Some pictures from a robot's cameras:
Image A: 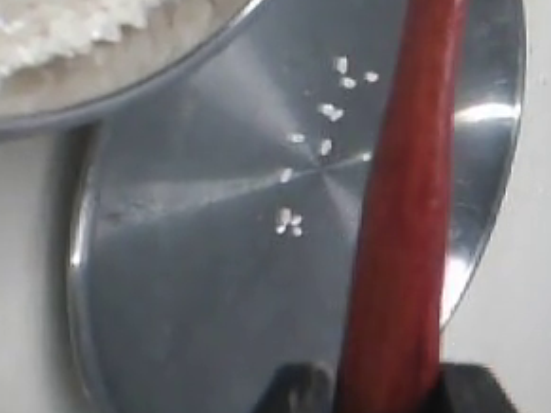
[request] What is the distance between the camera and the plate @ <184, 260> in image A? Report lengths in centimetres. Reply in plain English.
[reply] Roughly 25.6 cm.
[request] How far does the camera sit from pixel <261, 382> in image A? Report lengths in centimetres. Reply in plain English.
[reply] Looks like 29.8 cm.
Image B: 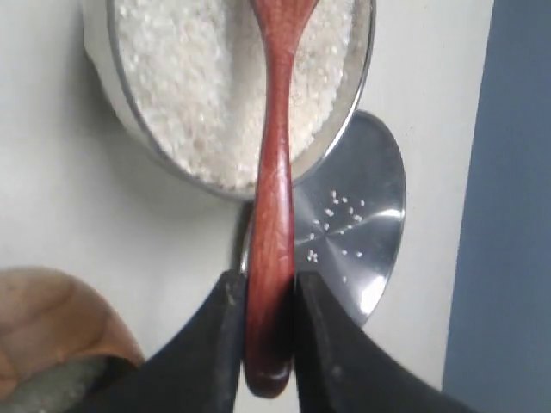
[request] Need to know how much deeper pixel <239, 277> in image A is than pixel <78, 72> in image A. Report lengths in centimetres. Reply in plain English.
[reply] Pixel <239, 277> in image A sits 13.7 cm further back.
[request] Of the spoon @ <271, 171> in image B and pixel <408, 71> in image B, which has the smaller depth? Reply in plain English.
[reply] It looks like the spoon @ <271, 171> in image B is nearer.
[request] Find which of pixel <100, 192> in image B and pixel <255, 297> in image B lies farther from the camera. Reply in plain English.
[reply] That's pixel <100, 192> in image B.
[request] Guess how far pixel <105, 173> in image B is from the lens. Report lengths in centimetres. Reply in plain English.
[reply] Its depth is about 20.2 cm.
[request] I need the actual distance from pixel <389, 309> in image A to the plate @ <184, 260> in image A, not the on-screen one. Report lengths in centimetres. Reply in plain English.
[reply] approx 15.4 cm
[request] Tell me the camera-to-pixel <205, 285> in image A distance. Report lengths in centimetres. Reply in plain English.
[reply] About 26.6 cm from the camera.
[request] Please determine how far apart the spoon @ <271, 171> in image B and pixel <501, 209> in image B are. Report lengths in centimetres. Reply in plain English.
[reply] Roughly 47.9 cm in a straight line.
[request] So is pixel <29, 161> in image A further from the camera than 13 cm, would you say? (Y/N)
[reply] Y
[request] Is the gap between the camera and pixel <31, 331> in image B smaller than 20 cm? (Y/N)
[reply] Y
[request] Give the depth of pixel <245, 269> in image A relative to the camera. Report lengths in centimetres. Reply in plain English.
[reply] Depth: 27.7 cm.
